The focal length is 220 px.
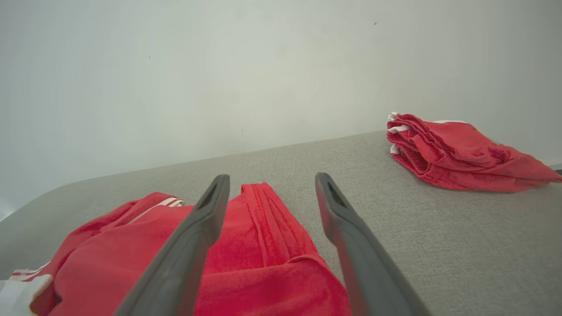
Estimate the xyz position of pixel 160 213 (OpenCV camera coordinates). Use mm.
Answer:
(-135, 44, 234)

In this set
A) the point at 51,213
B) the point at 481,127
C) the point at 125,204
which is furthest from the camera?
the point at 481,127

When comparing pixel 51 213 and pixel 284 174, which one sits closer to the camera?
pixel 284 174

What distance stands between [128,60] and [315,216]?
0.646 m

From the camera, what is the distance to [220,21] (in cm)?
50.1

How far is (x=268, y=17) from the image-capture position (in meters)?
0.491

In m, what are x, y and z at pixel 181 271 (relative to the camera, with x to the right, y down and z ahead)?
(-0.030, 0.029, 0.062)

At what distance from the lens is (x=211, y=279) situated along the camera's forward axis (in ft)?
0.573

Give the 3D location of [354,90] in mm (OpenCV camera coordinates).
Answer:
(189, -218, 553)

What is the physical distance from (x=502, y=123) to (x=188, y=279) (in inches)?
32.64

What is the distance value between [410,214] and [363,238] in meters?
0.193

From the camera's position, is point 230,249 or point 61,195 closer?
point 230,249

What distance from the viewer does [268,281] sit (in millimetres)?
168

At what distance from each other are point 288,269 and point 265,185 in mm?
128

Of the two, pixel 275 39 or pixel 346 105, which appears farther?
pixel 346 105

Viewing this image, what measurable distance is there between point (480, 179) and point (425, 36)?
0.430 m

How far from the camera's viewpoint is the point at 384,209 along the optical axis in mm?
240

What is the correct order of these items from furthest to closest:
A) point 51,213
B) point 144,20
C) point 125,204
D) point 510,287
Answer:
point 144,20, point 51,213, point 125,204, point 510,287

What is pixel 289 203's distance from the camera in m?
0.277

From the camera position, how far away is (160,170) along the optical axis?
0.464m

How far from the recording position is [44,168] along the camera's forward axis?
73.9 centimetres

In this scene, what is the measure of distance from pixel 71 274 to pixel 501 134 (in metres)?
0.930

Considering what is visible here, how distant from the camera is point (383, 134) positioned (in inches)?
16.63
